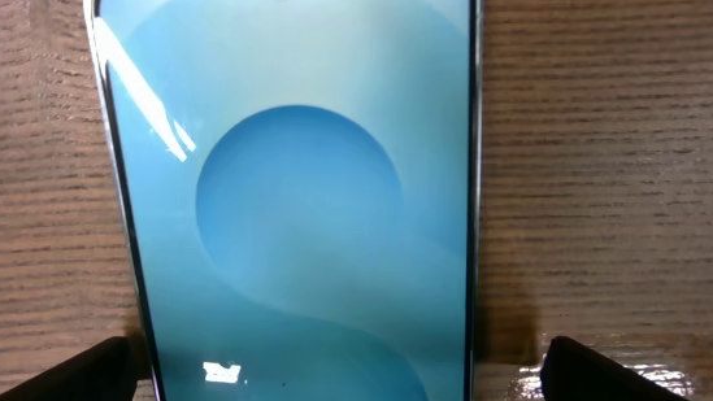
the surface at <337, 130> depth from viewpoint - 9 centimetres
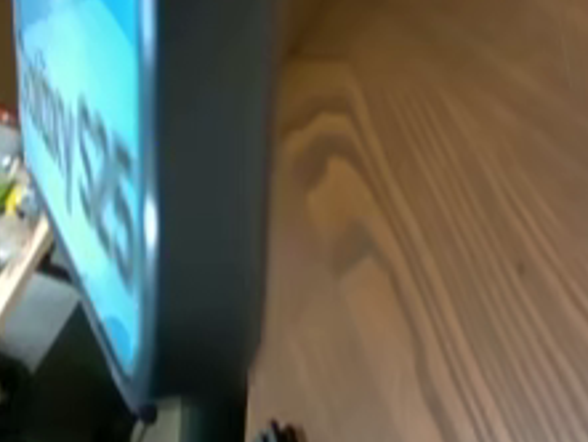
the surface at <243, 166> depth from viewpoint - 4 centimetres
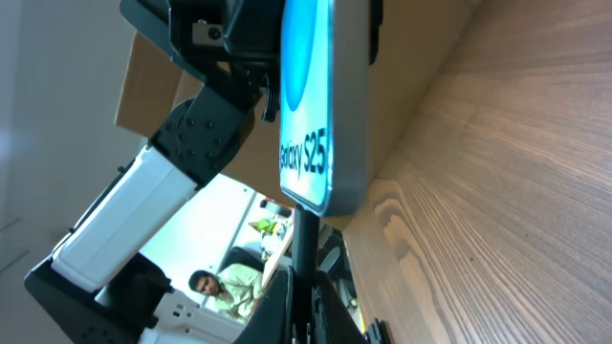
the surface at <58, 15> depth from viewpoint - 241 centimetres
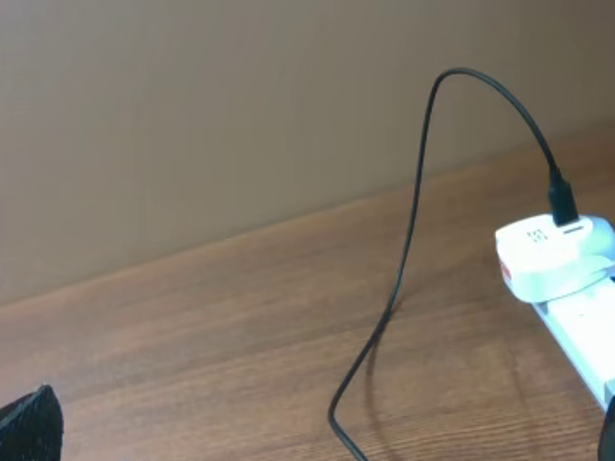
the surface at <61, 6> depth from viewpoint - 55 centimetres
